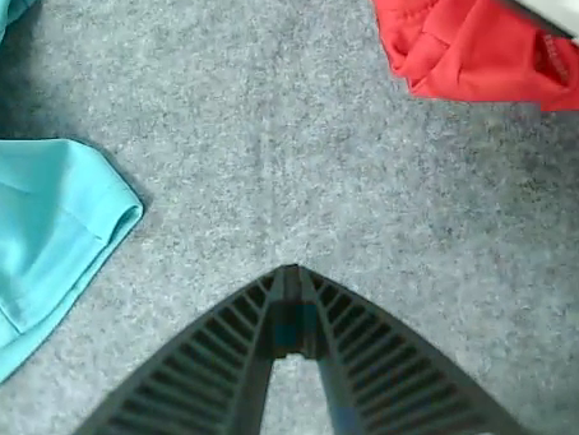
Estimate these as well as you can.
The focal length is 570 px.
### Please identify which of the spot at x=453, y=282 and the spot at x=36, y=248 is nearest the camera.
Between the spot at x=453, y=282 and the spot at x=36, y=248, the lens is nearest to the spot at x=453, y=282.

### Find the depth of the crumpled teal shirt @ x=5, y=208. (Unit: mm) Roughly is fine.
From where the picture was taken, the crumpled teal shirt @ x=5, y=208 is about 288 mm away.

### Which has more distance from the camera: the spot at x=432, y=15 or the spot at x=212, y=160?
Between the spot at x=212, y=160 and the spot at x=432, y=15, the greater distance from the camera belongs to the spot at x=212, y=160.

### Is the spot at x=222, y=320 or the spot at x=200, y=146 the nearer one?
Weighing the spot at x=222, y=320 against the spot at x=200, y=146 for camera distance, the nearer is the spot at x=222, y=320.

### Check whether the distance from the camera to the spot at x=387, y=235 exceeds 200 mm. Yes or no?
yes

